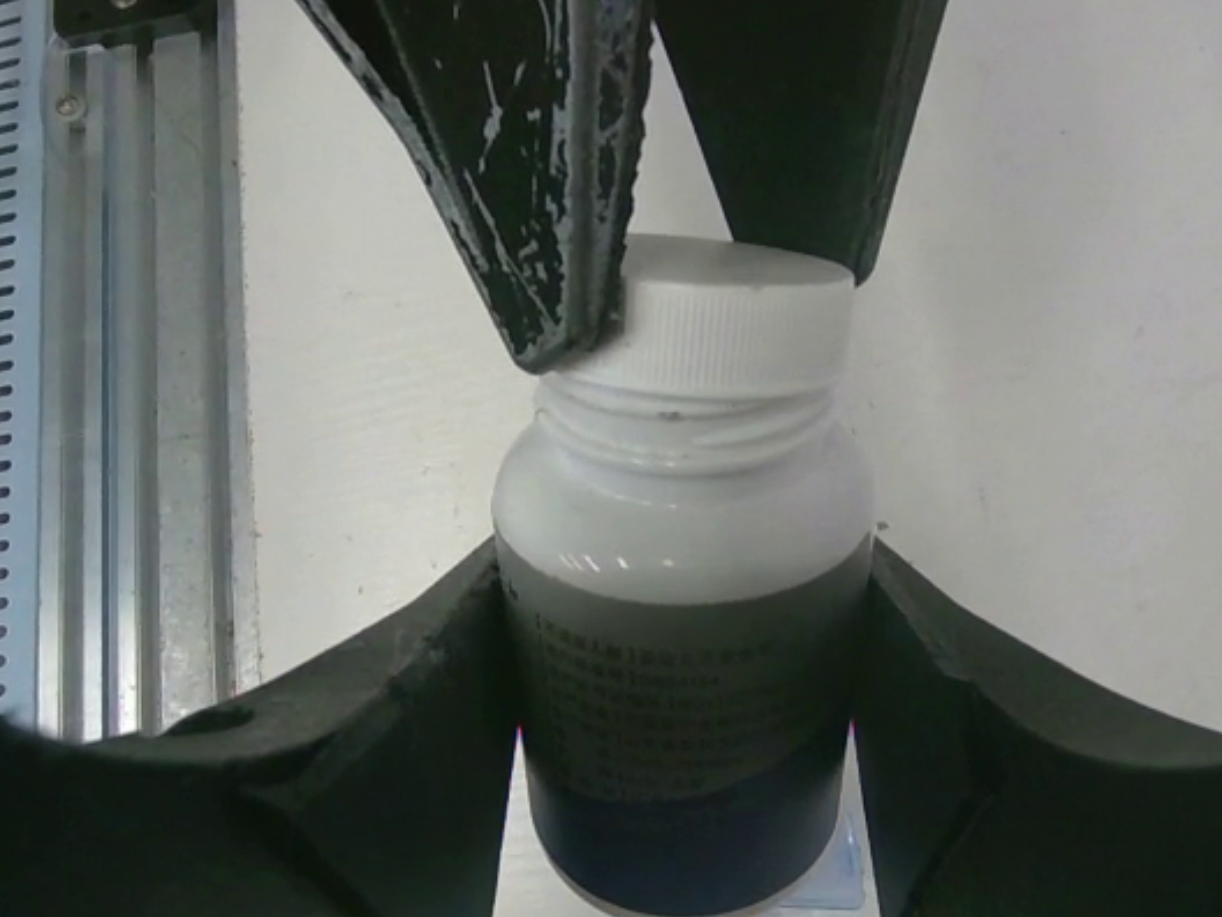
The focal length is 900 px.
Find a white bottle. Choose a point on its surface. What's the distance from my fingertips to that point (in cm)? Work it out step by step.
Where the fingertips would meet: pixel (689, 553), depth ≈ 14.9 cm
White bottle: pixel (686, 496), depth ≈ 10.1 cm
Forward = object depth − fingertip depth = 10.1 − 14.9 = -4.8 cm
Right of the fingertips ≈ 0.0 cm
Down from the fingertips ≈ -1.2 cm
Distance = √(forward² + right² + down²) = √((-4.8)² + 0.0² + (-1.2)²) = 4.9 cm
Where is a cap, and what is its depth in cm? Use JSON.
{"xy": [723, 318], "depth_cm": 9.4}
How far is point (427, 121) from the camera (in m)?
0.091
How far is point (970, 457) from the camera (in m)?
0.319
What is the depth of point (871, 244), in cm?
11.7
